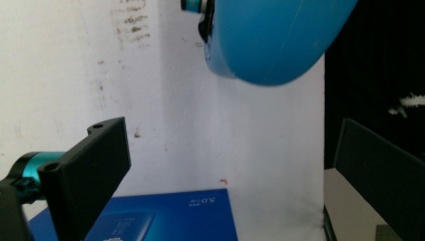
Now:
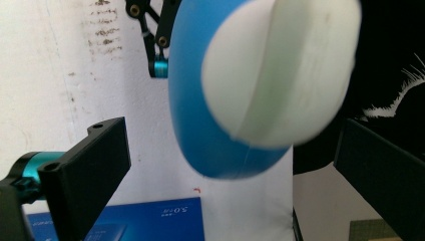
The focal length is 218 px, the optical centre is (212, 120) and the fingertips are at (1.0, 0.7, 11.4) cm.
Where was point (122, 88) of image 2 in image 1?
[150, 76]
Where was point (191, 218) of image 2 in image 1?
[220, 208]
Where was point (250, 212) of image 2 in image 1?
[278, 207]
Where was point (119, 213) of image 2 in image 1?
[147, 202]
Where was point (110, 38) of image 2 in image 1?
[138, 26]
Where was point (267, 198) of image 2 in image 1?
[295, 193]
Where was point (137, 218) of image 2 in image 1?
[165, 207]
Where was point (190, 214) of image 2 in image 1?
[218, 205]
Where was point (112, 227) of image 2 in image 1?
[141, 215]
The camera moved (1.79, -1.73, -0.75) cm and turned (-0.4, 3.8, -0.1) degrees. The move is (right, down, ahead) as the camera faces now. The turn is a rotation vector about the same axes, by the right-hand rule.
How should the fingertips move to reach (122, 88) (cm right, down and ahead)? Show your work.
In image 1: (150, 76)
Lens distortion: small
Without the rotation = (150, 76) rotated by (0.4, -3.8, 0.1) degrees = (134, 73)
Parallax in y = 73 - 88 = -15 px
Pixels from centre = 73 - 120 = -47 px
Depth = (focal length * move down - pixels from centre * move ahead) / parallax = (218 * (-1.73) - (-47) * (-0.75)) / (-15) = (-377.14 - 35.25) / (-15) = -412.39 / (-15) = 27.5 cm
Right of the camera = (x - centre x) * depth / focal length = (122 - 212) * 27.5 / 218 = -11.4 cm
Down from the camera = (y - centre y) * depth / focal length = (88 - 120) * 27.5 / 218 = -4.0 cm
Offset = (right, down, depth) - fingertips = (-11.4, -4.0, 27.5) - (1.0, 0.7, 11.4) = (-12.4, -4.7, 16.1) cm
If I closed now, would that point be between the fingertips? no
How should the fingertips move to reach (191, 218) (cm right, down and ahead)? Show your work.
In image 1: (220, 208)
Lens distortion: small
Without the rotation = (220, 208) rotated by (0.4, -3.8, 0.1) degrees = (205, 206)
Parallax in x = 205 - 191 = 14 px
Pixels from centre = 205 - 212 = -7 px
Depth = (focal length * move right - pixels from centre * move ahead) / parallax = (218 * 1.79 - (-7) * (-0.75)) / 14 = (390.22 - 5.25) / 14 = 384.97 / 14 = 27.5 cm
Right of the camera = (x - centre x) * depth / focal length = (191 - 212) * 27.5 / 218 = -2.6 cm
Down from the camera = (y - centre y) * depth / focal length = (218 - 120) * 27.5 / 218 = 12.4 cm
Offset = (right, down, depth) - fingertips = (-2.6, 12.4, 27.5) - (1.0, 0.7, 11.4) = (-3.6, 11.7, 16.1) cm
If I closed now, would that point be between the fingertips? no
